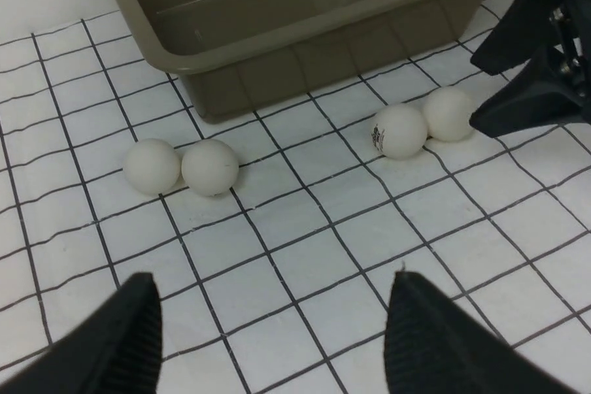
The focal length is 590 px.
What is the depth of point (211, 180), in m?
0.408
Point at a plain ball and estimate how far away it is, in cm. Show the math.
Pixel: (209, 161)
Edge pixels: (184, 180), (235, 155)
Size in pixels = √((235 - 184)² + (180 - 155)²) = 57 px
Physical size ≈ 4.0 cm
Distance = focal length × physical size / size in pixels = 590 × 4.0 / 57 = 41.4 cm
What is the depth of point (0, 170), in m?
0.457
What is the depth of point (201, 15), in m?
0.563
